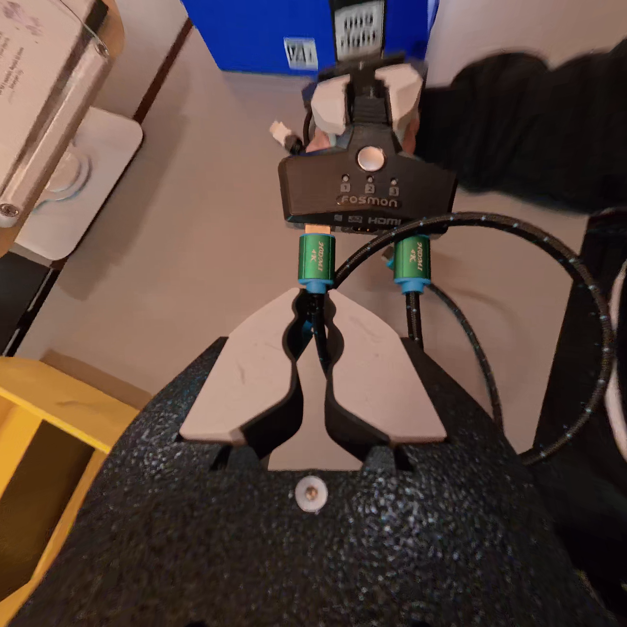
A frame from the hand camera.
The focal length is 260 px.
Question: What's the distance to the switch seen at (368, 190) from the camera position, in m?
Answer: 0.132 meters

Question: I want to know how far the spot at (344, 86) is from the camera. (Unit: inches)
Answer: 7.4 inches

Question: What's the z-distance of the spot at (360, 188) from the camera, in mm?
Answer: 132 millimeters

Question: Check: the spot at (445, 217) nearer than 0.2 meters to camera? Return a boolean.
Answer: True

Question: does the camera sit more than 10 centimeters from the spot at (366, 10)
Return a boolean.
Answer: True

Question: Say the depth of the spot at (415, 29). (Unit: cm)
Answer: 27.7 centimeters

